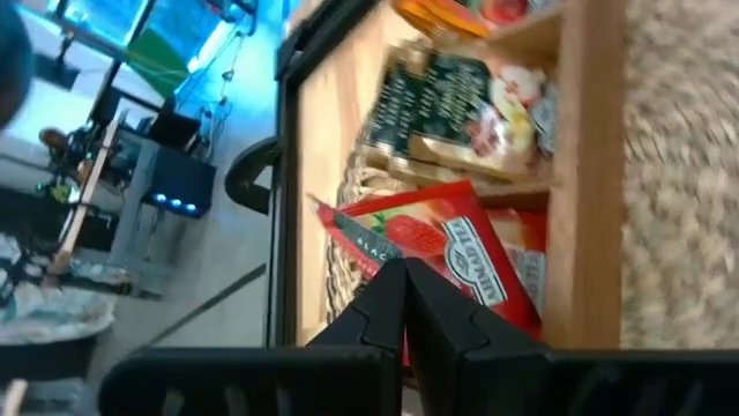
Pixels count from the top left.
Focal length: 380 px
From the viewpoint of this photo, the green-and-white sachet @ (448, 103) is 16cm away.
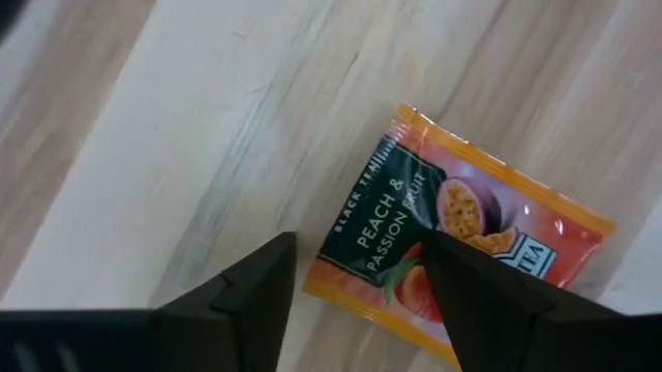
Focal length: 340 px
From the viewpoint of this photo, the orange tea sachet @ (461, 207) is 10cm away.
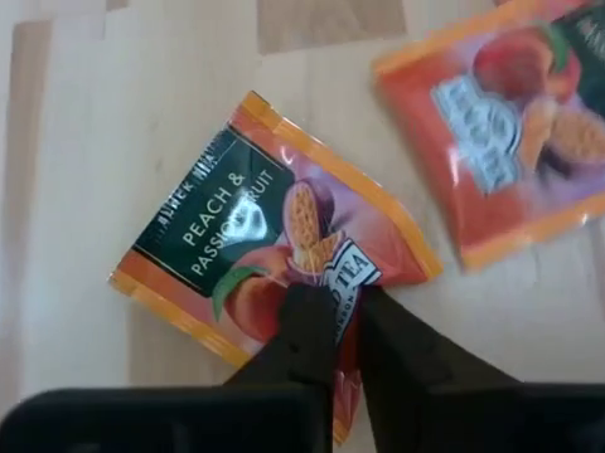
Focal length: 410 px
From the viewpoint of this photo, point (282, 68) is 12cm away.
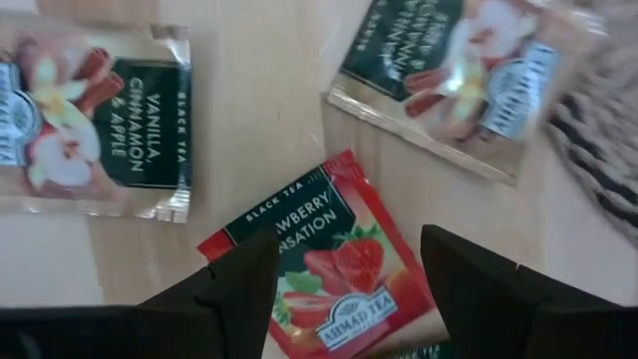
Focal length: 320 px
From the viewpoint of this photo, the strawberry tea sachet @ (334, 263) is 13cm away.
